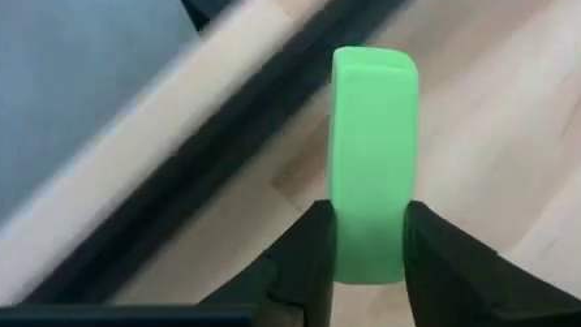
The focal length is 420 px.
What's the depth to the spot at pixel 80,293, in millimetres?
I'd say 140 millimetres.
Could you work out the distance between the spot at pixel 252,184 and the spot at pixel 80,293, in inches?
It comes to 2.5 inches.
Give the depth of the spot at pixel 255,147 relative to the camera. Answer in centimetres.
That's 14.8 centimetres.
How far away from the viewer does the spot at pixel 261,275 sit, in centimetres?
6.9 centimetres.
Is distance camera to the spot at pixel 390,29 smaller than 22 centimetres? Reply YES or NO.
YES
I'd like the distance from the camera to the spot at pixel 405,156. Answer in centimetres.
About 10.0 centimetres from the camera.
